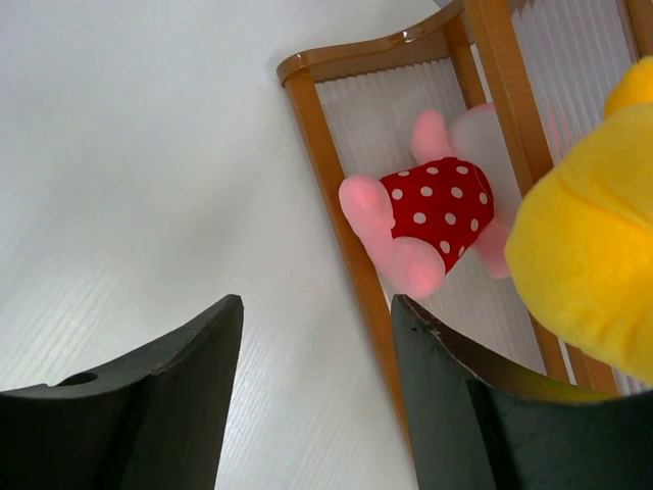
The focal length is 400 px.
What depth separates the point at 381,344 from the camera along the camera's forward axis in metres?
0.307

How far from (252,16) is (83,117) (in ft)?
0.476

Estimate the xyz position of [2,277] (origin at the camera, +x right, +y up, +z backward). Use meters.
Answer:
(-0.190, -0.017, -0.232)

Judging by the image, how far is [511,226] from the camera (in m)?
0.267

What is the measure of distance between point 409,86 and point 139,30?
0.217 m

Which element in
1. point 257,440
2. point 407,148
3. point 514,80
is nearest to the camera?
point 514,80

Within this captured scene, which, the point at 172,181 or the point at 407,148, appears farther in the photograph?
the point at 407,148

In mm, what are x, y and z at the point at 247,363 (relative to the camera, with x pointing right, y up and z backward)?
(-56, -82, -285)

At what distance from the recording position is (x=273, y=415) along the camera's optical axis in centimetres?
29.0

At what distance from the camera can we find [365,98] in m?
0.335

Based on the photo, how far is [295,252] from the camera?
0.998 ft

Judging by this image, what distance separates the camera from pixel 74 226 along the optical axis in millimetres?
248

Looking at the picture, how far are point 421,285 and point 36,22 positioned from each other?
0.287 metres

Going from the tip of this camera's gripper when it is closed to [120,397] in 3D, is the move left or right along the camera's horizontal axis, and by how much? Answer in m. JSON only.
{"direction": "left", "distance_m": 0.028}

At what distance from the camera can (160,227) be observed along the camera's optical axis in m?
0.268

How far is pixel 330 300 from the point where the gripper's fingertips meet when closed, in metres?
0.165

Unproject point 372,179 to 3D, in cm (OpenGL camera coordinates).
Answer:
(3.1, 4.6, -26.7)

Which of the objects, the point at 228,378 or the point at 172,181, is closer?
the point at 228,378

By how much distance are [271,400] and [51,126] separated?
0.233 metres

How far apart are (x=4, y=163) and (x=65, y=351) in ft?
0.388

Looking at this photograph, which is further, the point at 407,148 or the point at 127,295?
the point at 407,148

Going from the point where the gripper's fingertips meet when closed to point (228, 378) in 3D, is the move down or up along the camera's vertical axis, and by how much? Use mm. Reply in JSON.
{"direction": "down", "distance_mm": 21}

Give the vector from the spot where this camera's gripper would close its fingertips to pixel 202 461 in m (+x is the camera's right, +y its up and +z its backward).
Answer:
(-0.028, -0.034, 0.048)

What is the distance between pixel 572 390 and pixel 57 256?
27.3cm

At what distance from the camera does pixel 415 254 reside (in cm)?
23.7

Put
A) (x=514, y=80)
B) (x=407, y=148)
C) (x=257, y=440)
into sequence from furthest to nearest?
(x=407, y=148) > (x=257, y=440) > (x=514, y=80)

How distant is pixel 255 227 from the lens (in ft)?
0.963
